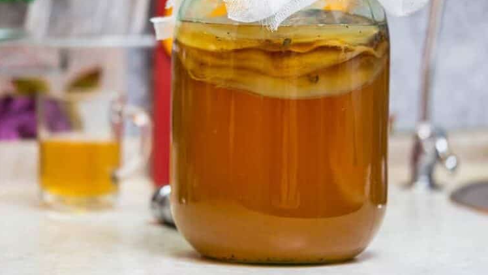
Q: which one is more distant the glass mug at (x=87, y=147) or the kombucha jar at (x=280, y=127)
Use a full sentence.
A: From the camera's viewpoint, the farther of the glass mug at (x=87, y=147) and the kombucha jar at (x=280, y=127) is the glass mug.
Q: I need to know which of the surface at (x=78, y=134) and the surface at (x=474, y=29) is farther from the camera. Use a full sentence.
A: Between the surface at (x=78, y=134) and the surface at (x=474, y=29), the one lying at greater depth is the surface at (x=474, y=29).
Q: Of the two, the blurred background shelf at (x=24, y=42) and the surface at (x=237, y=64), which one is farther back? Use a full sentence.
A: Between the surface at (x=237, y=64) and the blurred background shelf at (x=24, y=42), the one that lies farther from the camera is the blurred background shelf at (x=24, y=42).
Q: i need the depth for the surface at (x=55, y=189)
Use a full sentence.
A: Measured from the camera, the surface at (x=55, y=189) is 1.45 m away.
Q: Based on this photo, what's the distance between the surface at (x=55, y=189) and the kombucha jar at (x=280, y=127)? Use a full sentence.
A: The straight-line distance between the surface at (x=55, y=189) and the kombucha jar at (x=280, y=127) is 0.33 m.
